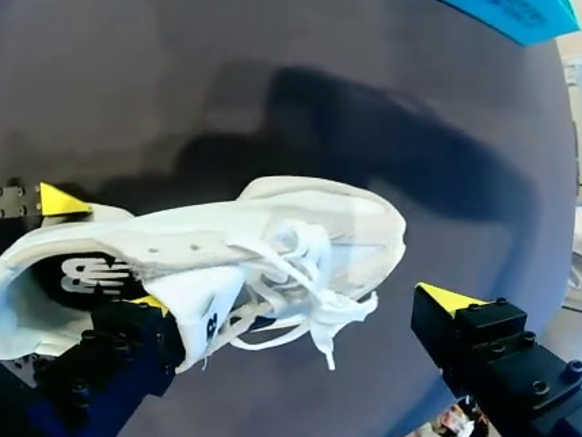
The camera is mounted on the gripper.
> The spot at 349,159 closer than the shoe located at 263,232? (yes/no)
no
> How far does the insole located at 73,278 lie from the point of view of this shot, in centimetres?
Estimated at 14.4 centimetres.
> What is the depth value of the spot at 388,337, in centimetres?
It's 28.2 centimetres away.
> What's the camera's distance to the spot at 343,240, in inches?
About 6.8 inches.
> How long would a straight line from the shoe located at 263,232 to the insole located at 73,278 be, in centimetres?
Estimated: 13.5 centimetres.
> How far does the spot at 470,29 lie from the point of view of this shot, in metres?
It's 0.273 metres away.
